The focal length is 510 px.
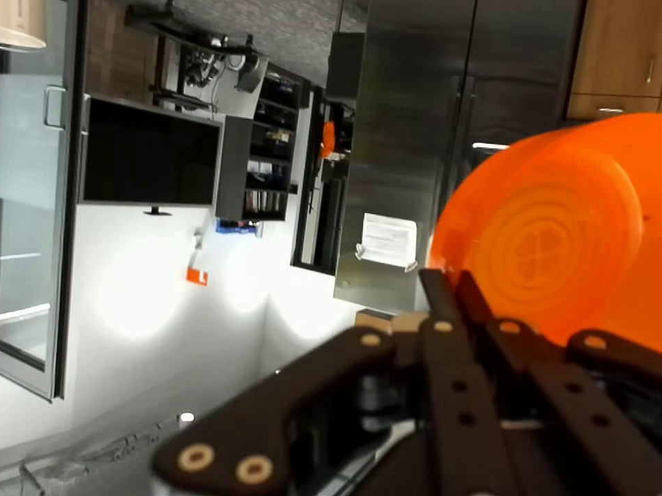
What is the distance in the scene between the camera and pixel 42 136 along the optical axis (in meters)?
2.963

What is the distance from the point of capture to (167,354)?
4.082 metres

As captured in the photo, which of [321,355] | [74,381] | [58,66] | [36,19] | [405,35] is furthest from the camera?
[74,381]

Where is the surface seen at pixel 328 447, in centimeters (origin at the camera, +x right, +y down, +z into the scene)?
(0.0, 4.2, 10.7)

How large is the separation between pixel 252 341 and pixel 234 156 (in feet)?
6.234

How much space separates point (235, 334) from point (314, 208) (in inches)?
54.03

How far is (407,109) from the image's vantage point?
2410mm

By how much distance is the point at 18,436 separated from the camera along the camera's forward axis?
3.258 m

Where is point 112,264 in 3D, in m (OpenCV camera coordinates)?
(-1.472, 0.115, 3.506)

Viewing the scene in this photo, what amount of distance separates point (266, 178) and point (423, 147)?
89.17 inches

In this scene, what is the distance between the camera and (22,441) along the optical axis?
10.752ft

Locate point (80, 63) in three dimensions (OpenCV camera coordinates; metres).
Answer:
(-1.388, -1.026, 2.887)

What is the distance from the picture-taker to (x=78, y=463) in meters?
3.536

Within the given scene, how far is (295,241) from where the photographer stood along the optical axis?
4.728m

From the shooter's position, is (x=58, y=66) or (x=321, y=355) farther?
(x=58, y=66)

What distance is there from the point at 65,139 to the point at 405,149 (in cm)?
187.0

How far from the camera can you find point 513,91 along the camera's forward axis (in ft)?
7.087

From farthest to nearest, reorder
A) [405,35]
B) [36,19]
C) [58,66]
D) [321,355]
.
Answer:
[58,66] > [405,35] > [36,19] > [321,355]

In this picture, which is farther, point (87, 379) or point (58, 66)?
point (87, 379)

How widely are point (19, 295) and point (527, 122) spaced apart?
3.011 metres

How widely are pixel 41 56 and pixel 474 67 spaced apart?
240.5cm

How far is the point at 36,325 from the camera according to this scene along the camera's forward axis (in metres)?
3.077

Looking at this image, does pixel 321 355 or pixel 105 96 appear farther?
pixel 105 96
